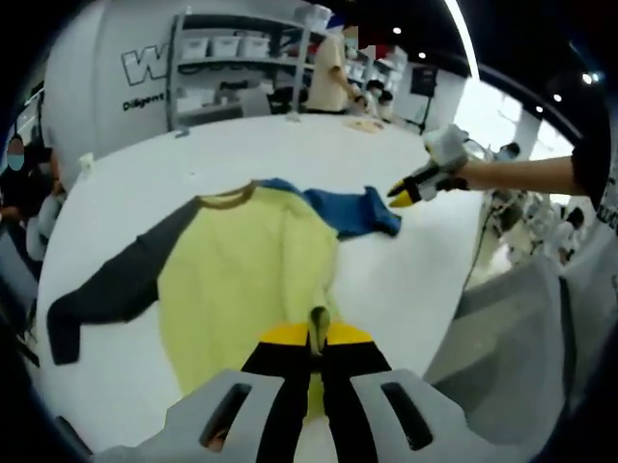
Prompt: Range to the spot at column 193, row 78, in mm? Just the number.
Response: 1652

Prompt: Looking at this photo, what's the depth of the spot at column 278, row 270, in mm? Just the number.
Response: 265

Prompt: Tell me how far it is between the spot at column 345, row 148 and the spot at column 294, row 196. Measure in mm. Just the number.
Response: 478

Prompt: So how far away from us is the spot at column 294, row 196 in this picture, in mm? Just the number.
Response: 369

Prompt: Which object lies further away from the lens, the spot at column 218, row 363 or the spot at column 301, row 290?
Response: spot at column 301, row 290

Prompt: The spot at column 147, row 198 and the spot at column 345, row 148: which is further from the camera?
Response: spot at column 345, row 148

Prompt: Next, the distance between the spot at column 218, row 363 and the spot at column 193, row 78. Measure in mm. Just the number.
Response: 2834

